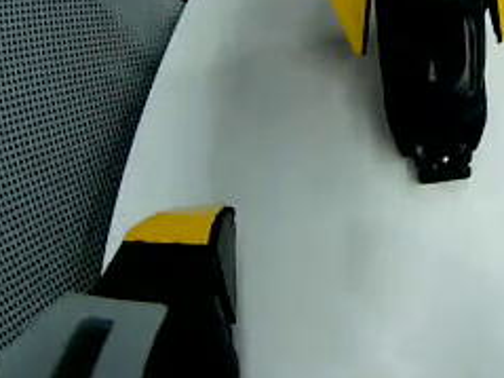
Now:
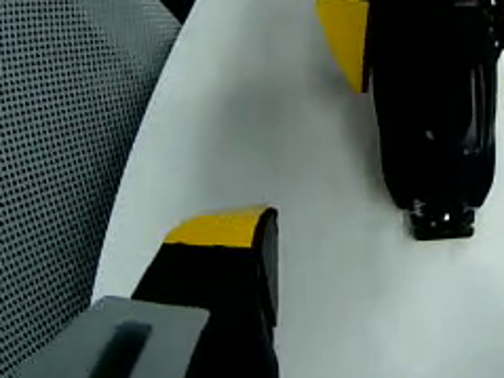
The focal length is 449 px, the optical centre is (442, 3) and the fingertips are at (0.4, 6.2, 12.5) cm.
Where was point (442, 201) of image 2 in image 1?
[441, 144]
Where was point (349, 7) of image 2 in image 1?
out of view
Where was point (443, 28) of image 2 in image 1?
out of view
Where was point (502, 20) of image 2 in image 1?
out of view
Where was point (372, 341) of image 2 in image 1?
[371, 298]
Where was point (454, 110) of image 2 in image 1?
[450, 55]
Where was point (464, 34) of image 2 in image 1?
out of view
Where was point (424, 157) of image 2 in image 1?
[425, 102]
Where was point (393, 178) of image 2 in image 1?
[396, 123]
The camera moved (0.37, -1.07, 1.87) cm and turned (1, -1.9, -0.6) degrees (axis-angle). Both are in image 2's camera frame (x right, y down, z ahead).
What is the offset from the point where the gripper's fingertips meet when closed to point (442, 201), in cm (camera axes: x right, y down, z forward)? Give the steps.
In image 1: (441, 144)
Lens distortion: too large to triangulate
Depth by eye ≈ 15.6 cm
Right of the camera ≈ 0.0 cm
Down from the camera ≈ 7.4 cm
From the fingertips = (right, down, depth) - fingertips = (0.0, 7.4, 15.6) - (0.4, 6.2, 12.5) = (-0.4, 1.2, 3.1) cm
Between the fingers? no
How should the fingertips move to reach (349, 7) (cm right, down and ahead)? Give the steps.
In image 1: out of view, so can't triangulate
Depth by eye ≈ 16.6 cm
Right of the camera = (x - centre x) · depth / focal length = (349 - 442) · 16.6 / 449 = -3.4 cm
Down from the camera = (y - centre y) · depth / focal length = (7 - 3) · 16.6 / 449 = 0.1 cm
From the fingertips = (right, down, depth) - fingertips = (-3.4, 0.1, 16.6) - (0.4, 6.2, 12.5) = (-3.8, -6.1, 4.1) cm
Between the fingers? no
